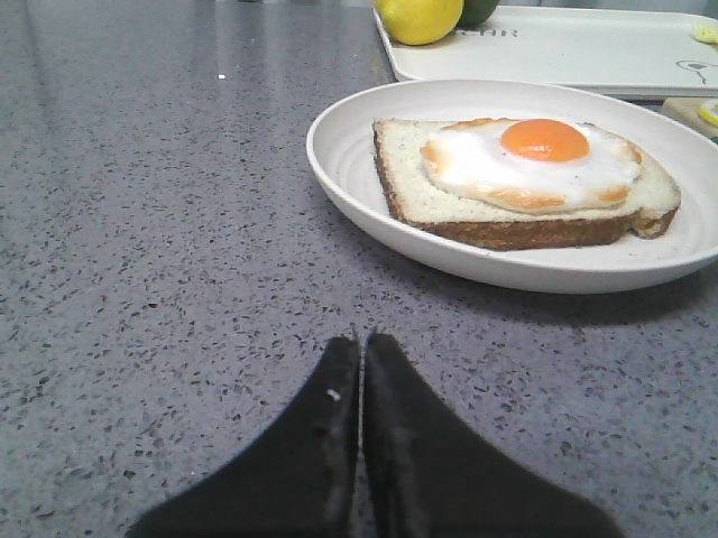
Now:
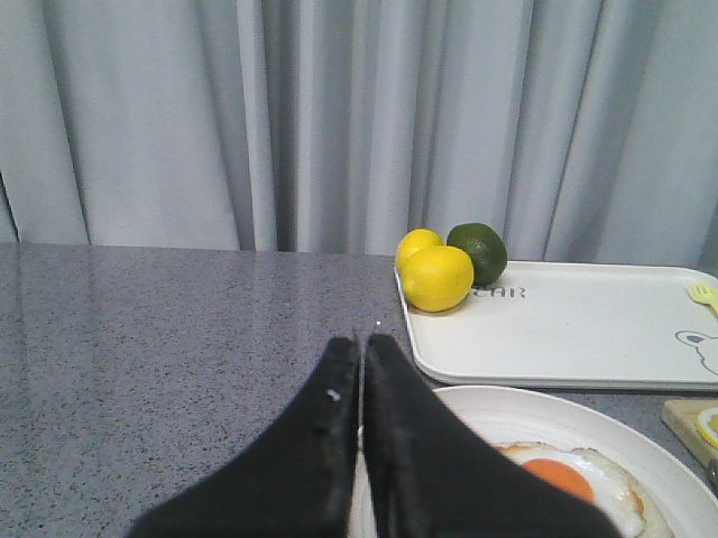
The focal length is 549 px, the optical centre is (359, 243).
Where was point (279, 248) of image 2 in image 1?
[243, 3]
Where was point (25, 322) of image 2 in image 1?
out of view
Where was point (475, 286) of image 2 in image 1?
[462, 26]
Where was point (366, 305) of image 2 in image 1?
[342, 42]
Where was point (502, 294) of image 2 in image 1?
[492, 34]
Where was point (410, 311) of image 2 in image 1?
[390, 45]
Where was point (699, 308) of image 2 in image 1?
[702, 46]
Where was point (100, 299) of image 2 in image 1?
[38, 34]
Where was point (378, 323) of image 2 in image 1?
[355, 56]
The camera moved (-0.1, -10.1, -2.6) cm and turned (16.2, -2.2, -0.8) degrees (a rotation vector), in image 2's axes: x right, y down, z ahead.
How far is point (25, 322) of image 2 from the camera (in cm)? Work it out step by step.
In image 1: out of view, so can't triangulate
Depth: about 51.1 cm
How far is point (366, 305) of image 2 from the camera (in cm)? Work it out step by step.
In image 1: (342, 42)
Lens distortion: small
Without the rotation = (342, 42) rotated by (-16.2, 2.2, 0.8) degrees = (365, 205)
Disparity in y = 205 - 305 = -100 px
Pixels from centre = 205 - 243 = -38 px
Depth = (focal length * move down - pixels from centre * move ahead) / disparity = (549 * (-10.1) - (-38) * (-2.6)) / (-100) = (-5544.9 - 98.8) / (-100) = -5643.7 / (-100) = 56.4 cm
